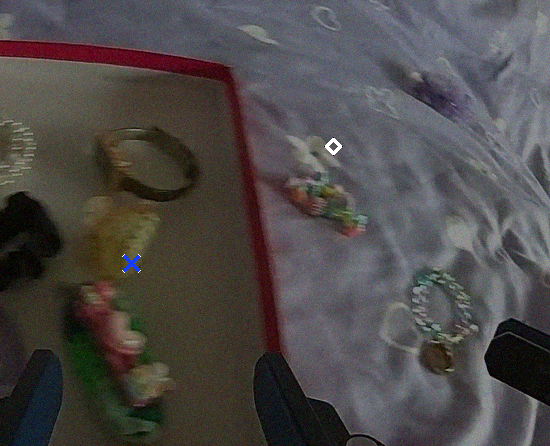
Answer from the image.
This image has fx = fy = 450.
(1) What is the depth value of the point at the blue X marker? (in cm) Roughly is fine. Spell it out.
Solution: Twenty centimetres
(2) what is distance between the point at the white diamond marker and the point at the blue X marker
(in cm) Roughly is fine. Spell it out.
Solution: Twenty-one centimetres
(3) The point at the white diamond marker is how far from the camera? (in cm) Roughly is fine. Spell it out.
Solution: Thirty-six centimetres
